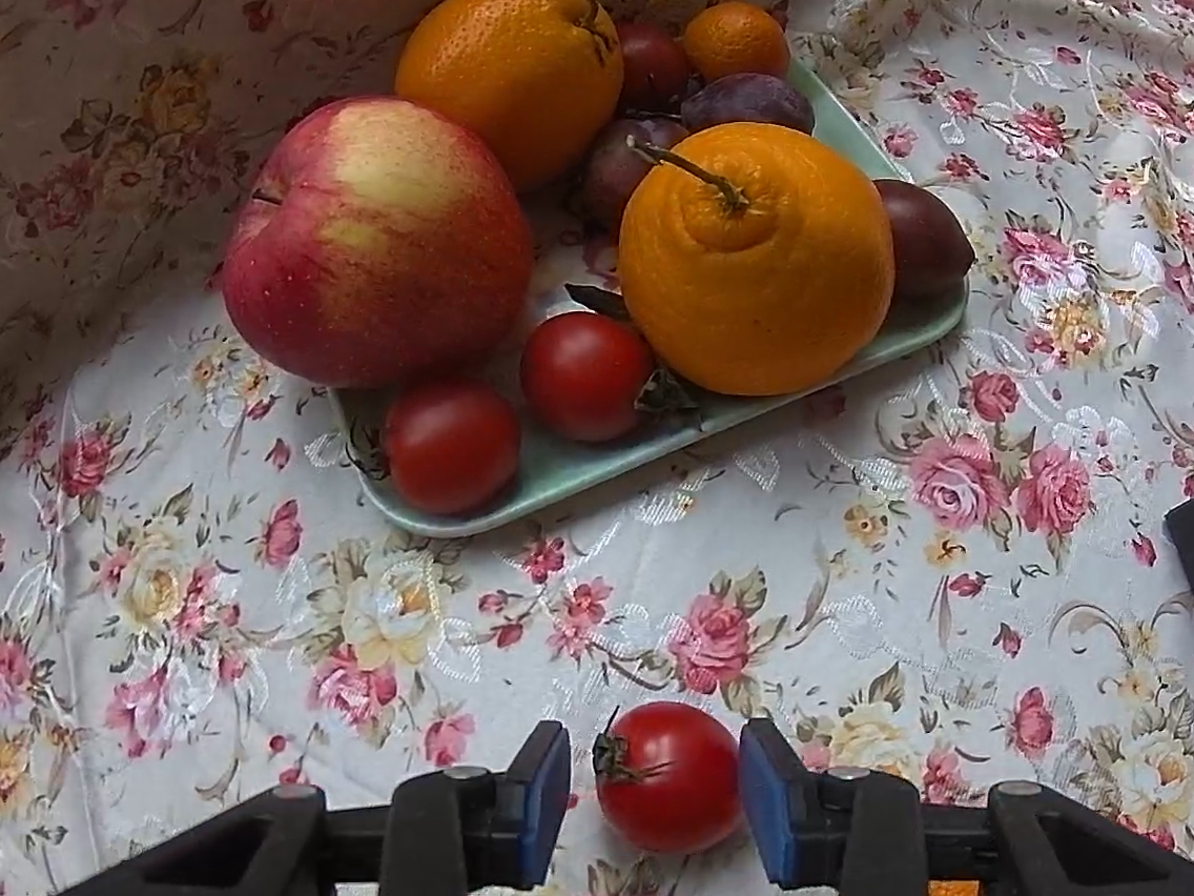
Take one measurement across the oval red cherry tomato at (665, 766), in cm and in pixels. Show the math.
Real size: about 3.0 cm
Opposite edges: (662, 701), (671, 852)
Apparent size = sqrt((671 - 662)^2 + (852 - 701)^2) = 151 px
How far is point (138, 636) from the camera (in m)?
0.185
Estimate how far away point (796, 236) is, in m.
0.149
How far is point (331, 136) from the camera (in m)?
0.141
